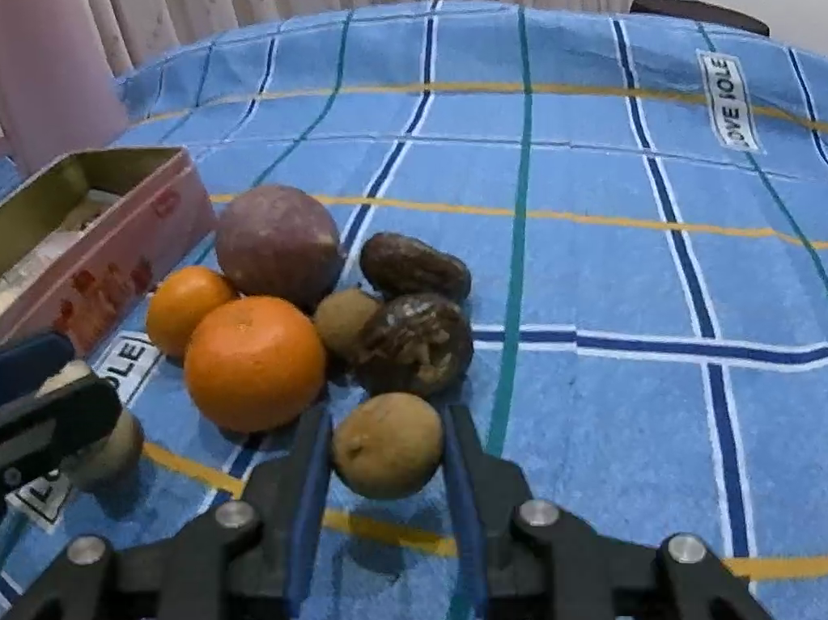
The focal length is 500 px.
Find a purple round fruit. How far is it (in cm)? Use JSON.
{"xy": [278, 243], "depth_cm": 17.6}
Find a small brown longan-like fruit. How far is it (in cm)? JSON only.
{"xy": [389, 445], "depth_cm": 10.6}
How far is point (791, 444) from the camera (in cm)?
11.2
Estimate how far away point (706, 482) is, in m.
0.114
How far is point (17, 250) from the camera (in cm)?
28.1
